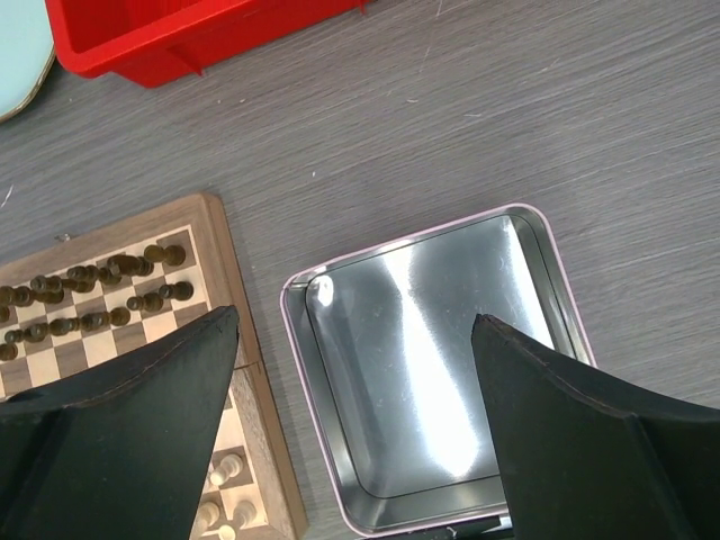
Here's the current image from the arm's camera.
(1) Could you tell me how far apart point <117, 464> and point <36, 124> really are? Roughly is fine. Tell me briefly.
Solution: Around 18 inches.
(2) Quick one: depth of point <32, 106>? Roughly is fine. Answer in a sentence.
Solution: That's 16 inches.
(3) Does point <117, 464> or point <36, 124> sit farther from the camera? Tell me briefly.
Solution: Farther: point <36, 124>
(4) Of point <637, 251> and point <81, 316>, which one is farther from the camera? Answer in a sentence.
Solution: Point <81, 316> is the more distant one.
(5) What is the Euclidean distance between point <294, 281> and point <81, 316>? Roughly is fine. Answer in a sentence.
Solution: They're about 8 inches apart.
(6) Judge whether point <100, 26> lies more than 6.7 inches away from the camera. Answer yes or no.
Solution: Yes
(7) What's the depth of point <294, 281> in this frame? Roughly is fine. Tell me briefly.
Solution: Roughly 12 inches.
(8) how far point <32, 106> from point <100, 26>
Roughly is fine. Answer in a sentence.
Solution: My estimate is 5 inches.
